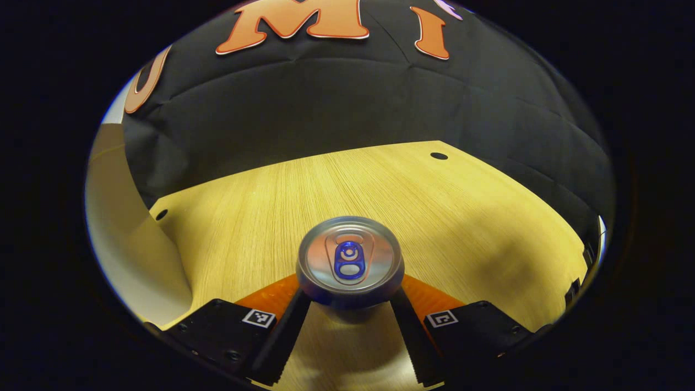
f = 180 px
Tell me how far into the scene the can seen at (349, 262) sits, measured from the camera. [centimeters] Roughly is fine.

approx. 9 centimeters

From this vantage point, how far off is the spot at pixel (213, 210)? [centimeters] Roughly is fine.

approx. 32 centimeters

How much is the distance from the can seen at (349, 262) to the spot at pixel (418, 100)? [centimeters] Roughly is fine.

approx. 54 centimeters

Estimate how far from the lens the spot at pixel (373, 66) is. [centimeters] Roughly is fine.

approx. 35 centimeters

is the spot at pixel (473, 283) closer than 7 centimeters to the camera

no

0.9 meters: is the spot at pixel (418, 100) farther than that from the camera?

no

